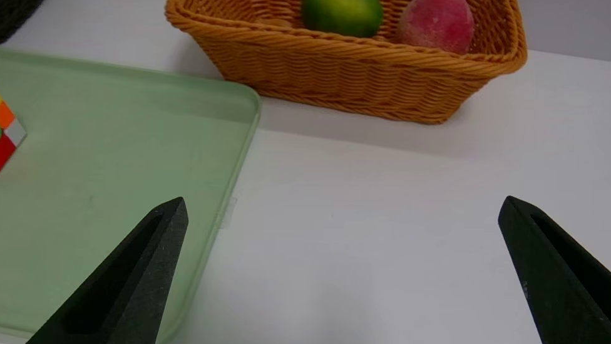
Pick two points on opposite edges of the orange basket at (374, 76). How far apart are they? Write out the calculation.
True size ≈ 25.9 cm
Opposite edges: (211, 61), (525, 61)
Apparent size = 525 − 211 = 314 px
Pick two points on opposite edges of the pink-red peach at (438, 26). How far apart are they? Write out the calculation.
True size ≈ 6.6 cm
Opposite edges: (399, 26), (473, 26)
Apparent size = 473 − 399 = 74 px
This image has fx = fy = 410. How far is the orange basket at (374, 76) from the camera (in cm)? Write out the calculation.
Distance from the camera = focal length × true size ÷ apparent size = 410 × 25.9 ÷ 314 = 33.8 cm
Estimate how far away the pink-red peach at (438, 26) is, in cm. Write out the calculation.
Distance from the camera = focal length × true size ÷ apparent size = 410 × 6.6 ÷ 74 = 36.6 cm
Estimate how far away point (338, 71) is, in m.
0.34
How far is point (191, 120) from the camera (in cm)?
37.0
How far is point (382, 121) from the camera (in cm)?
38.7
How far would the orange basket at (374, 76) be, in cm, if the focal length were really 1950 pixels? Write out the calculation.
Distance from the camera = focal length × true size ÷ apparent size = 1950 × 25.9 ÷ 314 = 160.8 cm
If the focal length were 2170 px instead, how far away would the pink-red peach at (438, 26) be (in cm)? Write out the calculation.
Distance from the camera = focal length × true size ÷ apparent size = 2170 × 6.6 ÷ 74 = 193.5 cm
